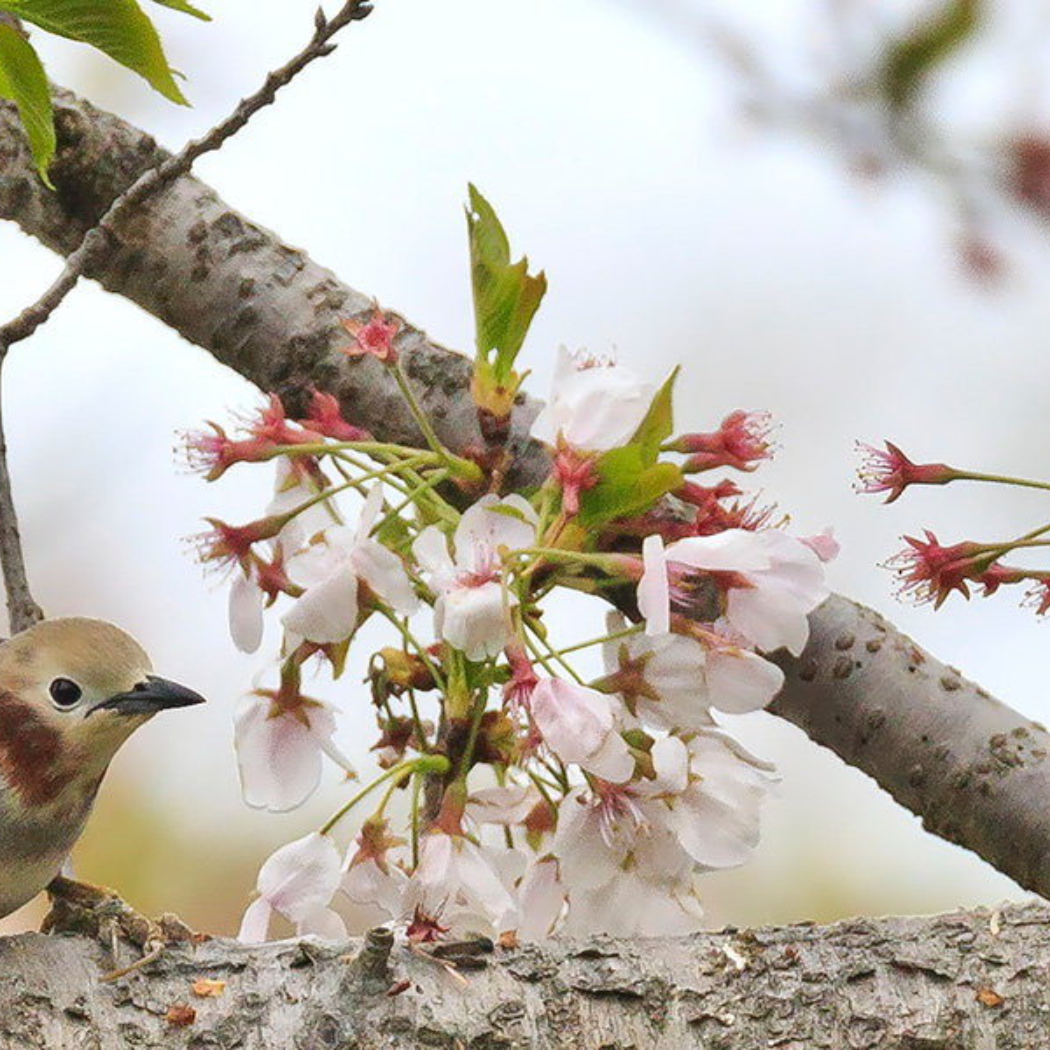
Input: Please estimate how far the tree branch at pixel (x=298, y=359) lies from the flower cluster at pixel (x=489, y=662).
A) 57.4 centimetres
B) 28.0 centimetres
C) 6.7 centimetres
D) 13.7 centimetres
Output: D
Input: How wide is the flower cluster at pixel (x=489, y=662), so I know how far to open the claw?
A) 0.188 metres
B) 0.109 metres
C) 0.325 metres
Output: B
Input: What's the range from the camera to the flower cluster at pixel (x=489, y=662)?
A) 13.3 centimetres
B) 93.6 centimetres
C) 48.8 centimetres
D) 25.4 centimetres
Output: C
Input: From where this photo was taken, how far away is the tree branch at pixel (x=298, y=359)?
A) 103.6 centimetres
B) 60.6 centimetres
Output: B
